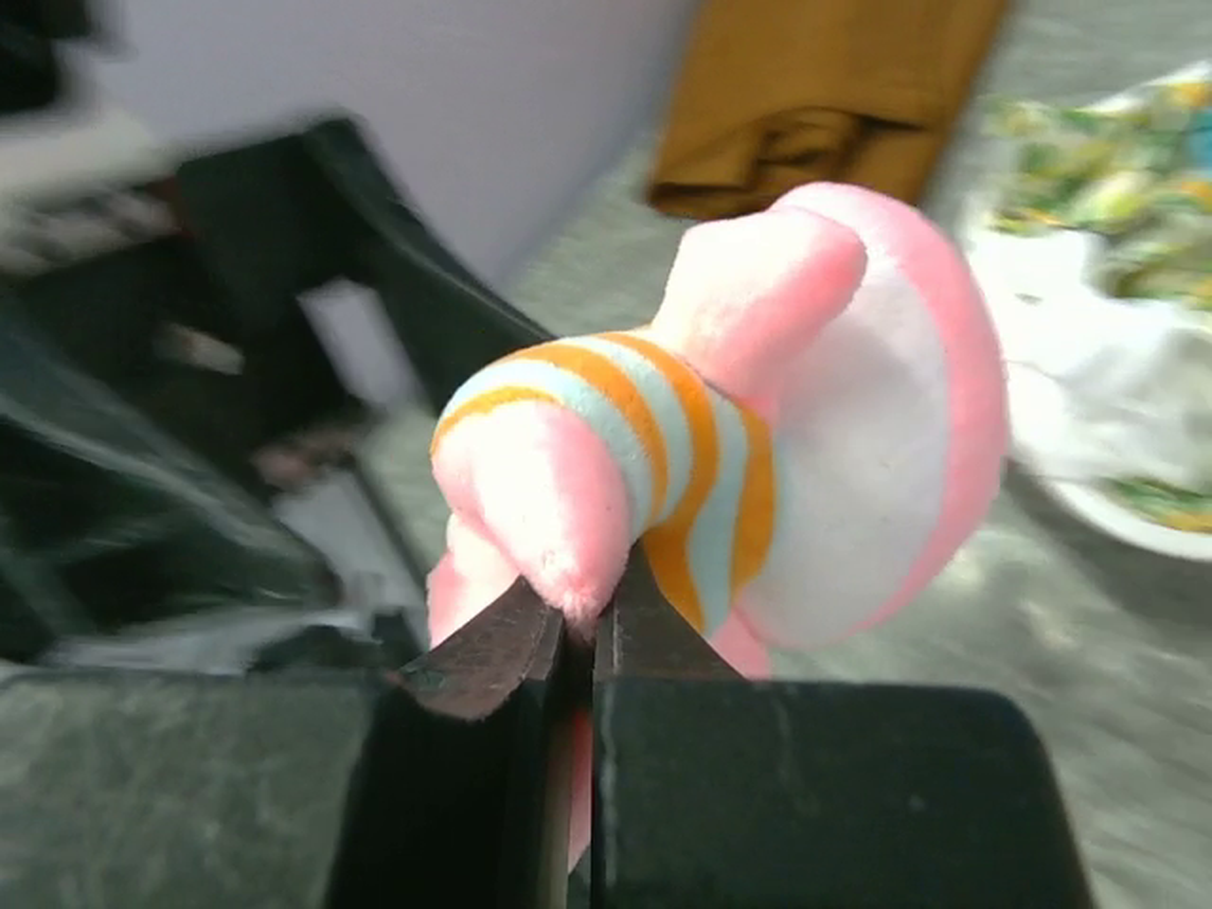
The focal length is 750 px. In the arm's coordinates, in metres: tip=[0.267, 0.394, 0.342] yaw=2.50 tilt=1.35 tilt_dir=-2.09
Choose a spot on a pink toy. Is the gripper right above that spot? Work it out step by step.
Pink toy: pixel (792, 436)
Where the gripper would land: (594, 543)
Offset right in the image ≈ 0.038 m
Offset up in the image ≈ 0.022 m
Image right, in the arm's axes = (cos(yaw), sin(yaw)) = (cos(2.50), sin(2.50)) = (-0.801, 0.598)
Image up, in the arm's axes = (-sin(yaw), cos(yaw)) = (-0.598, -0.801)
Move = offset right × image right + offset up × image up = 0.038 × (-0.801, 0.598) + 0.022 × (-0.598, -0.801) = (-0.044, 0.005) m
Goal = tip + move = (0.267, 0.394) + (-0.044, 0.005) = (0.223, 0.399) m
Distance to move = √((-0.044)² + 0.005²) = 0.044 m
Lined up (within 0.02 m)? 0.044 ≥ 0.02, so no
